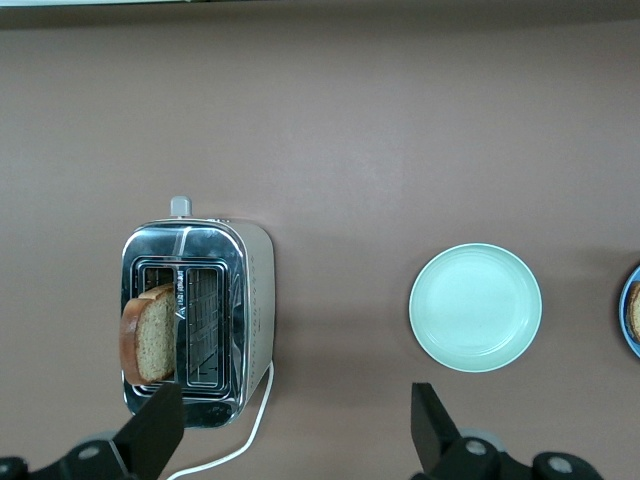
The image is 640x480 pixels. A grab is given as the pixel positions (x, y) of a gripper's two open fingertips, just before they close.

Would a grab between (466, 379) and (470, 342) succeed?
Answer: Yes

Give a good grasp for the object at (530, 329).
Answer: [[511, 305], [543, 296]]

